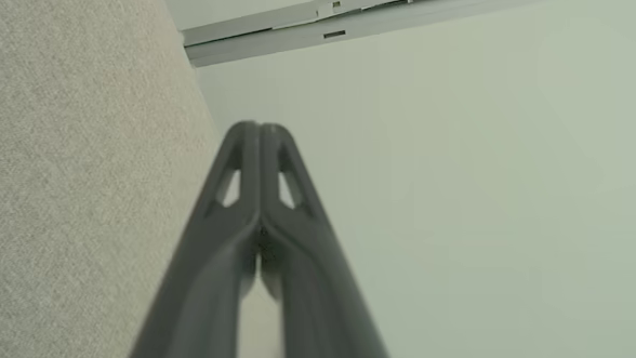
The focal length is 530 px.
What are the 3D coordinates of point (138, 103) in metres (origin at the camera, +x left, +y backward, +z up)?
(0.117, -0.331, 0.049)

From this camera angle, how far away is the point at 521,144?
838mm

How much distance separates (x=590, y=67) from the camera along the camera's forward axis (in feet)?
2.454

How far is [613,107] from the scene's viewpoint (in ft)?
2.603

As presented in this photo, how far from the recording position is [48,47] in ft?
0.784

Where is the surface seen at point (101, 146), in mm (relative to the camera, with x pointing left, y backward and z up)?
(120, -280, 17)

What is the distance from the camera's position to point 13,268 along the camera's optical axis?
0.210 meters

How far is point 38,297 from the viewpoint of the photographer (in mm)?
223

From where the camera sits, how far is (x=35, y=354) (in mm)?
220

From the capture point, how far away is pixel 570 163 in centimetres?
85.5

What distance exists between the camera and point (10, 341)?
0.207 m

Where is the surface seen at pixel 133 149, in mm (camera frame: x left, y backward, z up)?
(114, -315, 18)
